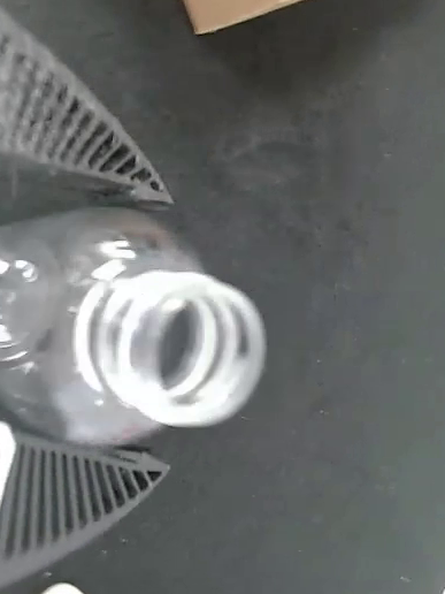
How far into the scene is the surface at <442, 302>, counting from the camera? approx. 29.4 centimeters
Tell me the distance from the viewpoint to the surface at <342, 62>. approx. 22.3 centimeters
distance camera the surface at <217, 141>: approx. 19.4 centimeters
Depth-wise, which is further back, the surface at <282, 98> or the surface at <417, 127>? the surface at <417, 127>
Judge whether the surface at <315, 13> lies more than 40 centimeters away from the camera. no
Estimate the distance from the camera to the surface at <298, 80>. approx. 21.1 centimeters
